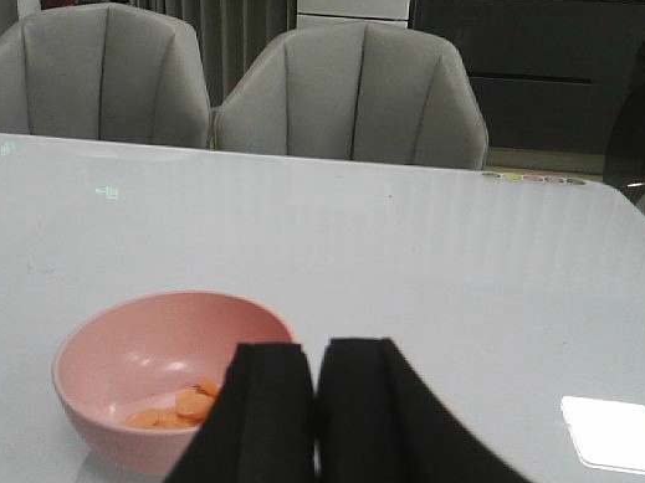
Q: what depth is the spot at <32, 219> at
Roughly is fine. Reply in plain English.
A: That's 641 mm.
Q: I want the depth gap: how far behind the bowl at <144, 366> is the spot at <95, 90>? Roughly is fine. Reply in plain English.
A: Around 799 mm, I think.
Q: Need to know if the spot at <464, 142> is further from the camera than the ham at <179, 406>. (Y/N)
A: Y
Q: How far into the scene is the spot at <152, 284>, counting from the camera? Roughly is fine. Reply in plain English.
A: I'd say 531 mm.
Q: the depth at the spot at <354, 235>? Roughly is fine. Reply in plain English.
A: Estimated at 651 mm.
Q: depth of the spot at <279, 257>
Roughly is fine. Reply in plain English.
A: Roughly 592 mm from the viewpoint.
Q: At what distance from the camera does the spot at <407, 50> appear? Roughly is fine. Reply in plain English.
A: Its depth is about 1117 mm.
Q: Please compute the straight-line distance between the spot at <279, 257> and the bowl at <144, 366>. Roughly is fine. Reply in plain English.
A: Around 223 mm, point to point.
